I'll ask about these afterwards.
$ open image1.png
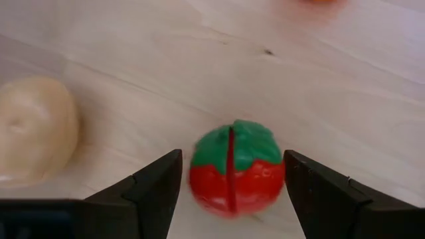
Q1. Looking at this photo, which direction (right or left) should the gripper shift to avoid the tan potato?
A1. Right

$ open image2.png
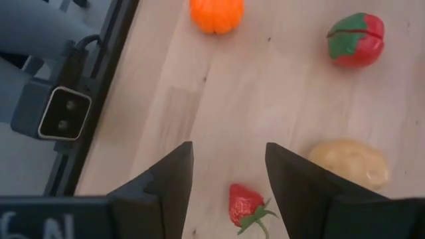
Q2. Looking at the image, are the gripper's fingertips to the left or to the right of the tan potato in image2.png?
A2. Left

